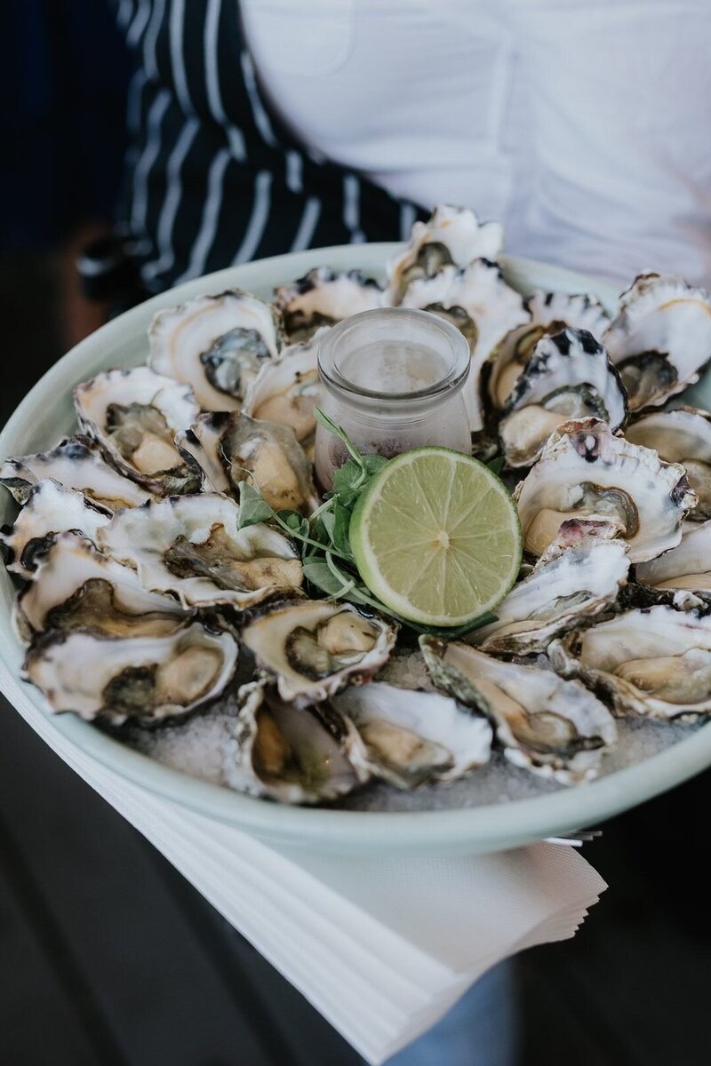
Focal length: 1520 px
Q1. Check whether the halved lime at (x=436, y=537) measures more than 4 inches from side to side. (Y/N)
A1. N

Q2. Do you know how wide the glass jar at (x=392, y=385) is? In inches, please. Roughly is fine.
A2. 2 inches

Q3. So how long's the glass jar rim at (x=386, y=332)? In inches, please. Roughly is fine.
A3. 2 inches

